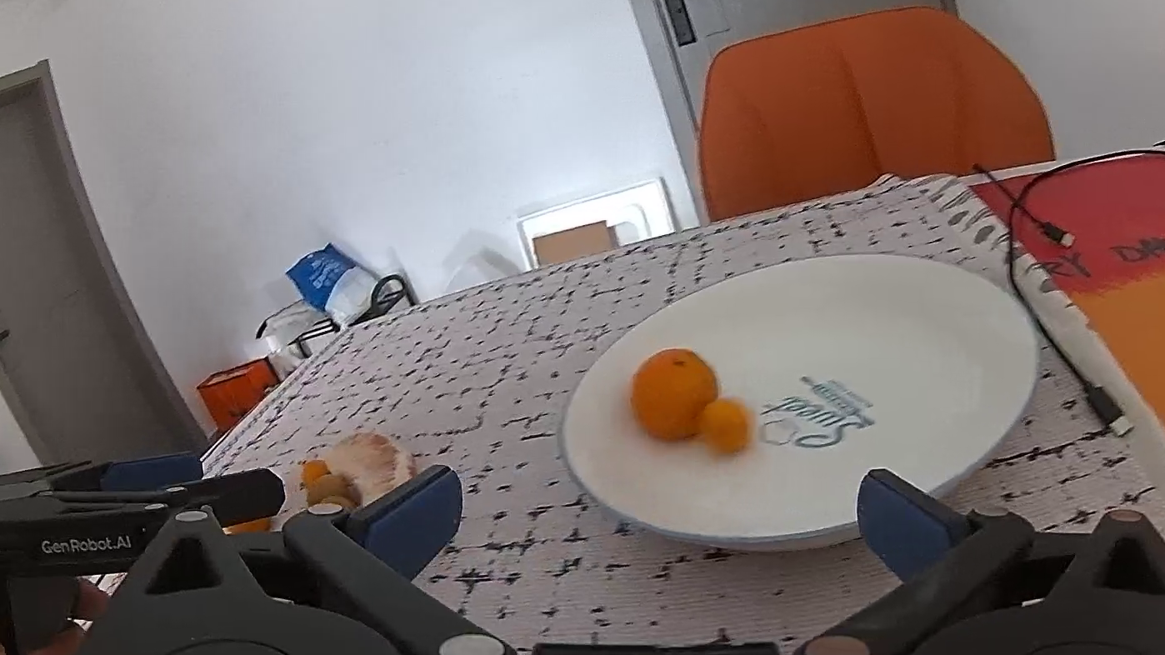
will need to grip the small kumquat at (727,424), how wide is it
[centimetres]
2.4 centimetres.

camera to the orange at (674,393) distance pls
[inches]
10.8 inches.

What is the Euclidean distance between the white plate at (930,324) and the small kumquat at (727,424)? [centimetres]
11.1 centimetres.

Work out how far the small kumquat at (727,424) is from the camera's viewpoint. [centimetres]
26.2 centimetres.

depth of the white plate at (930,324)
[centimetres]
27.8 centimetres.

